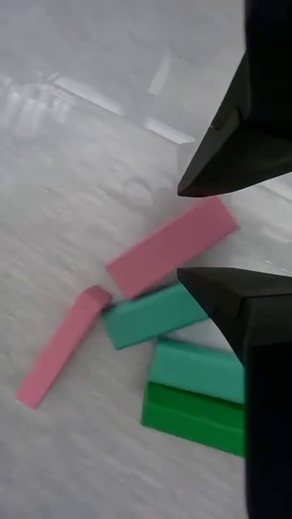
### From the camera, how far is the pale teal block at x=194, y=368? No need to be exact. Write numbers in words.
fifteen centimetres

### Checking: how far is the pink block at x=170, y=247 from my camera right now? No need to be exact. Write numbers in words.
fifteen centimetres

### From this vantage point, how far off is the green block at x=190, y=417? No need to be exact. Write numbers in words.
fourteen centimetres

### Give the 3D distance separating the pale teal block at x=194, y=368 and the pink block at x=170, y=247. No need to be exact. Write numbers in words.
seven centimetres

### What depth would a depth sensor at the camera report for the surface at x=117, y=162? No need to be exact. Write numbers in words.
sixteen centimetres

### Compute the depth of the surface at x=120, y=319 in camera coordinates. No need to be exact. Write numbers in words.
fifteen centimetres

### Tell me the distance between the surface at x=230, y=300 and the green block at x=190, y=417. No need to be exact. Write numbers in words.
eleven centimetres

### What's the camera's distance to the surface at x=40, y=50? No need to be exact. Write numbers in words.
sixteen centimetres

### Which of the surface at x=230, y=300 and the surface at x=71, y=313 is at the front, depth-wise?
the surface at x=230, y=300

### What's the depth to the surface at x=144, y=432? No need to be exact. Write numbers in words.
eighteen centimetres

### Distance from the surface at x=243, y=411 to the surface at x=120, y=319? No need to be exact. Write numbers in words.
nine centimetres

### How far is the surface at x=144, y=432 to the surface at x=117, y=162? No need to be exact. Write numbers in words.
eighteen centimetres

